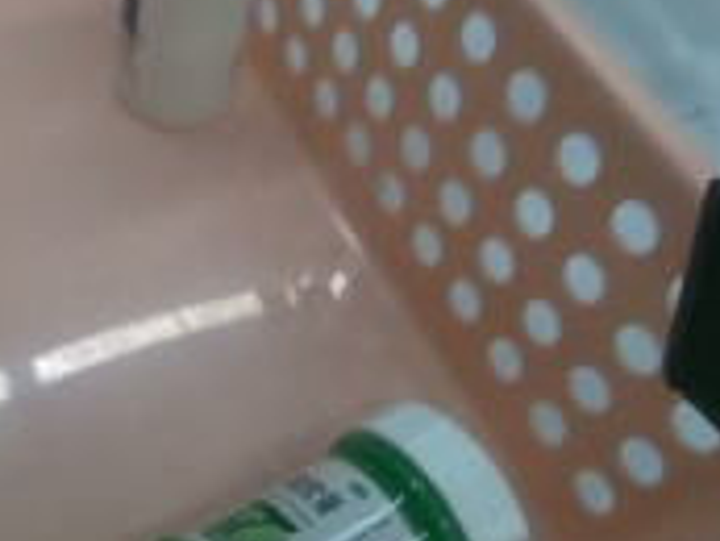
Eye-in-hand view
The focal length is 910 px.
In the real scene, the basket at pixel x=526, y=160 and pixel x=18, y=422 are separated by 0.112 m, point to point.
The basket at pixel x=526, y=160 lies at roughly 0.172 m from the camera.
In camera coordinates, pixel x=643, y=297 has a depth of 0.160 m.
